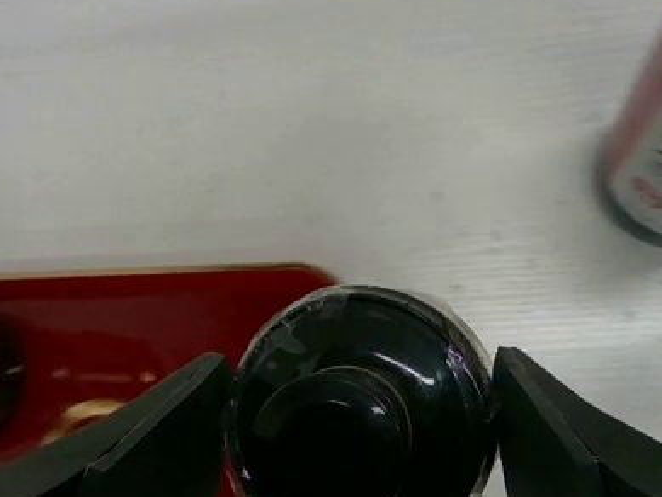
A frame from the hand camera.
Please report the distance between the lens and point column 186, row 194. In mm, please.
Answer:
318mm.
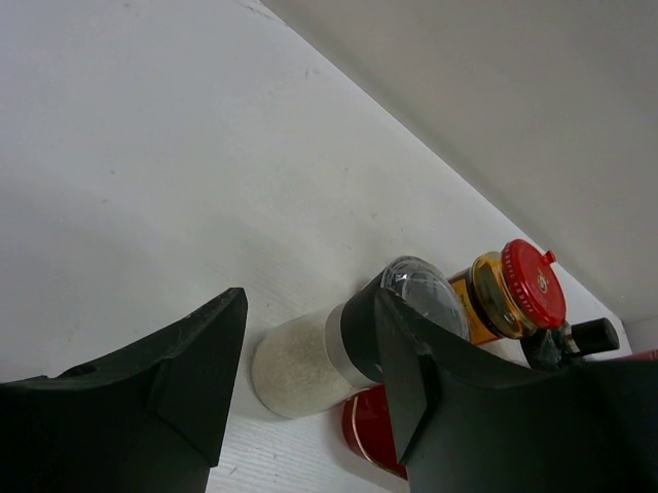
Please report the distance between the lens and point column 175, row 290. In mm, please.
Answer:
259mm.
